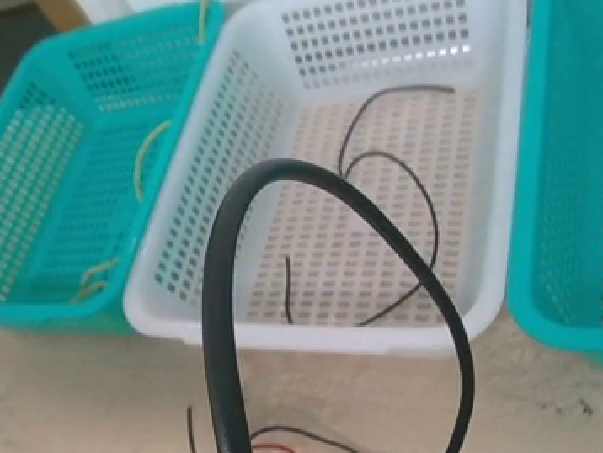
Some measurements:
Has pixel (344, 170) got more than 900 mm of space between it and the camera?
No
Give me the depth of pixel (329, 123). Tell me briefly.
About 651 mm from the camera.
does pixel (117, 186) sit closer to the lens than pixel (332, 366) does
No
How far back from the lens is pixel (458, 303)? Tell me briefly.
Roughly 493 mm from the viewpoint.
How far into the scene is pixel (61, 108), counting from the camera? Answer in a sentence.
It's 760 mm away.
Find the distance between pixel (0, 31) and the camera. Tell me briefly.
2865 mm or so.
What's the straight distance from pixel (117, 186) over to pixel (61, 108)? Tell me briefly.
Estimated: 129 mm.
Determine the distance from pixel (344, 170) to pixel (458, 303). Tell me briefly.
Roughly 176 mm.
